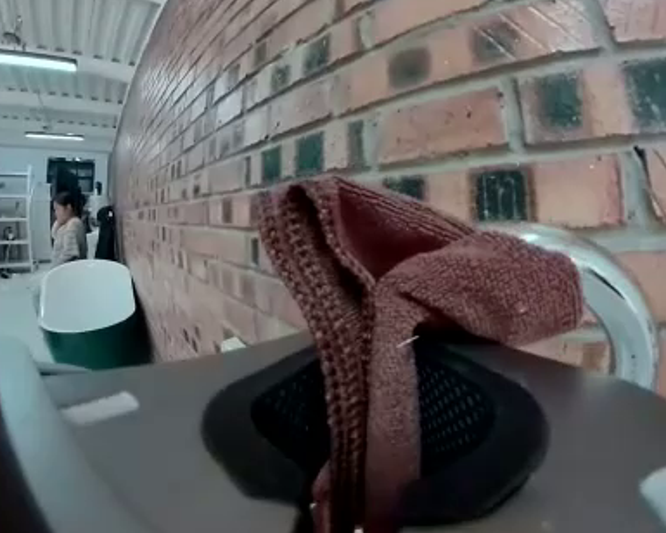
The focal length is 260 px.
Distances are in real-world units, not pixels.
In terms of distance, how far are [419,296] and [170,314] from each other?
1048 mm

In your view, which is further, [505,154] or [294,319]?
[294,319]

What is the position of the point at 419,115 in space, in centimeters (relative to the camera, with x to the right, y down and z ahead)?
(6.7, -12.0, 17.7)

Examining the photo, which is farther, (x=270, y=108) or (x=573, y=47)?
(x=270, y=108)

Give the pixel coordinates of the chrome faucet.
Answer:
(630, 310)

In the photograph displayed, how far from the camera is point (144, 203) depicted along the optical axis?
1117 mm

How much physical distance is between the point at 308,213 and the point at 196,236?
1.872 ft

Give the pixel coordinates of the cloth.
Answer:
(391, 281)

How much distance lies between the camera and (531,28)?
0.097 meters

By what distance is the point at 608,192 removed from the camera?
0.332 ft

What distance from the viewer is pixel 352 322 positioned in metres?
0.092

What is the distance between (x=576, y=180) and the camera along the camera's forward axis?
11.3 cm

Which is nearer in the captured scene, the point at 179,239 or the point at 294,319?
the point at 294,319

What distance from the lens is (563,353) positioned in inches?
5.65

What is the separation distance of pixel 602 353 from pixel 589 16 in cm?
23.6

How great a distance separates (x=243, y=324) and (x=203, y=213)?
241 mm

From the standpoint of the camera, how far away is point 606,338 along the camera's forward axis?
11.8 cm

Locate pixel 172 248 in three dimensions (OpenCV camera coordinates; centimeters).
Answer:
(-48.3, -3.5, 76.0)

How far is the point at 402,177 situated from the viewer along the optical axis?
0.660 feet
